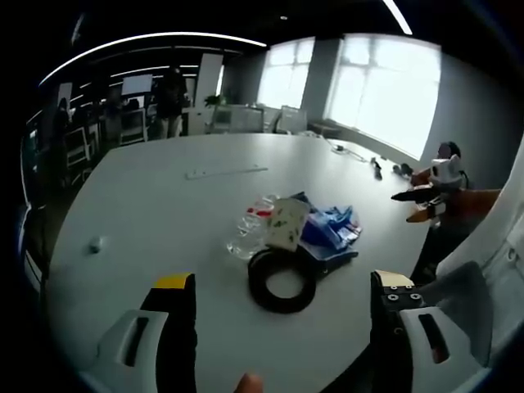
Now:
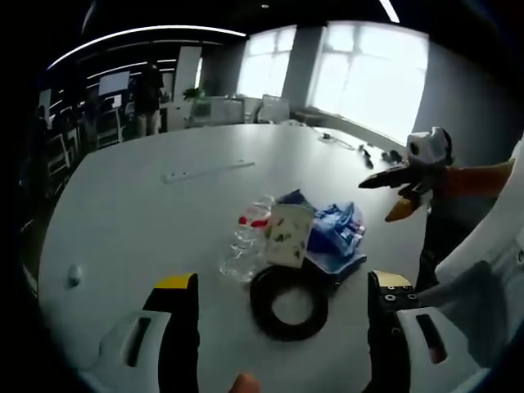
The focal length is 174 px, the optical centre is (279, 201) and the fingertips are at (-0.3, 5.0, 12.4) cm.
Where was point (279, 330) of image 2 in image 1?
[270, 301]
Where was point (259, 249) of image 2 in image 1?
[262, 235]
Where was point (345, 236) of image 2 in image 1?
[341, 233]
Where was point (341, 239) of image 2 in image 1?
[334, 235]
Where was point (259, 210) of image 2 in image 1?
[265, 204]
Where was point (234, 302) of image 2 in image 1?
[234, 276]
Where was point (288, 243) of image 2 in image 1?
[284, 228]
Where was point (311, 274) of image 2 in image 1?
[304, 260]
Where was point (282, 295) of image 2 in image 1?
[276, 273]
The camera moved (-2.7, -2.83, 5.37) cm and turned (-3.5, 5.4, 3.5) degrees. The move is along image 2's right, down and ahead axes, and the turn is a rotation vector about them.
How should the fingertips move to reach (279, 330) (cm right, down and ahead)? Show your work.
Same point in image 1: (270, 301)
Lens distortion: too large to triangulate
Depth by eye ≈ 16.8 cm
Right of the camera ≈ 0.0 cm
Down from the camera ≈ 15.5 cm
From the fingertips = (right, down, depth) - fingertips = (0.0, 15.5, 16.8) - (-0.3, 5.0, 12.4) = (0.3, 10.5, 4.4) cm
Between the fingers? no
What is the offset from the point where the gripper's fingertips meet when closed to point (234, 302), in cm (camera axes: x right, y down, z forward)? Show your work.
Same point in image 1: (234, 276)
Lens distortion: too large to triangulate
Depth by eye ≈ 19.6 cm
Right of the camera ≈ -5.9 cm
Down from the camera ≈ 13.2 cm
From the fingertips = (right, down, depth) - fingertips = (-5.9, 13.2, 19.6) - (-0.3, 5.0, 12.4) = (-5.6, 8.2, 7.2) cm
Between the fingers? no
